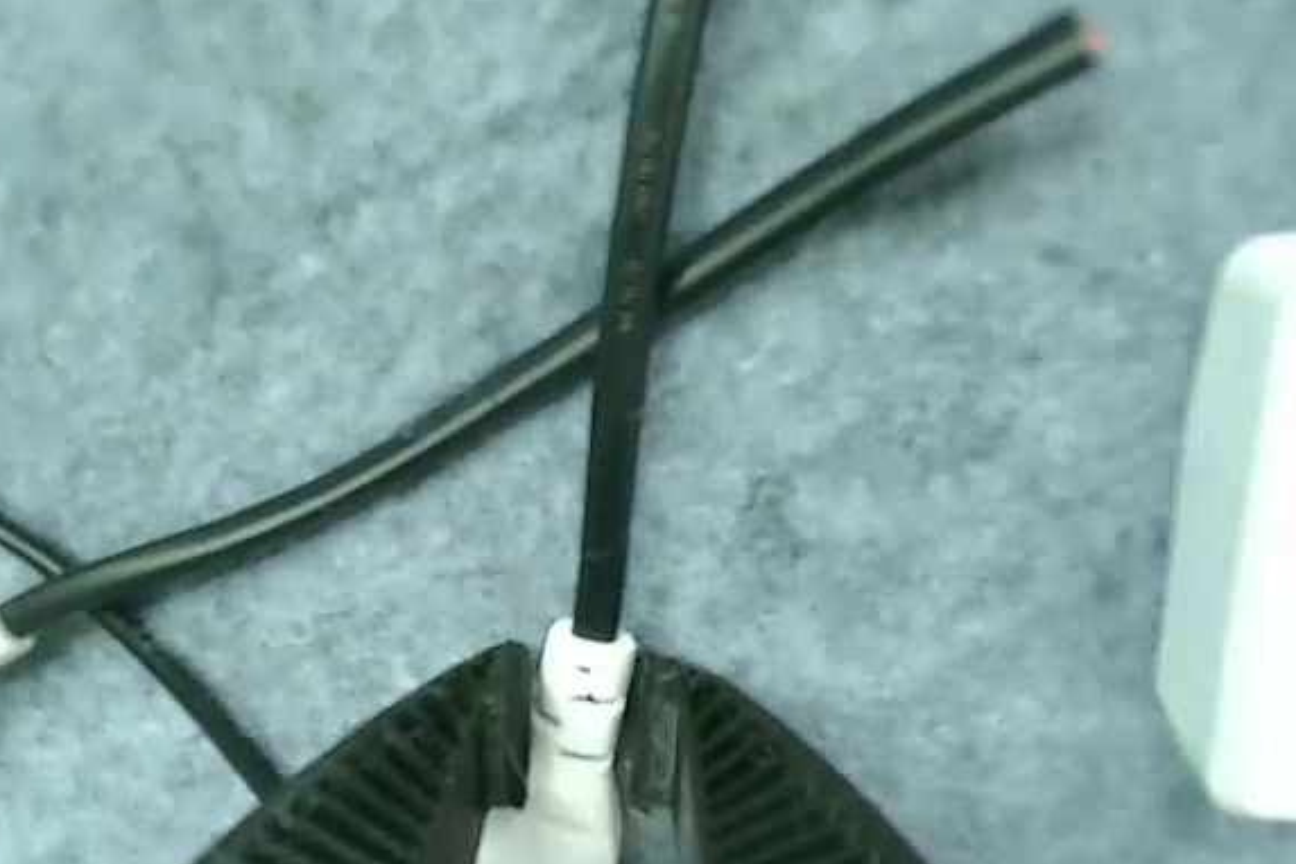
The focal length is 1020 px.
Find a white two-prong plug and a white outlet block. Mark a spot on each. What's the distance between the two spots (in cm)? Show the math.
White two-prong plug: pixel (555, 835), depth ≈ 12.2 cm
White outlet block: pixel (1240, 530), depth ≈ 9.5 cm
Gap in the image plane ≈ 7.5 cm
Depth gap = 12.2 − 9.5 = 2.7 cm
Total distance = √(gap in the image plane² + depth gap²) = √(7.5² + 2.7²) = 8.0 cm
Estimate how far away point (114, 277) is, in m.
0.11
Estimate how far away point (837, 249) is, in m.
0.10
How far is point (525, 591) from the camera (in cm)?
12.1
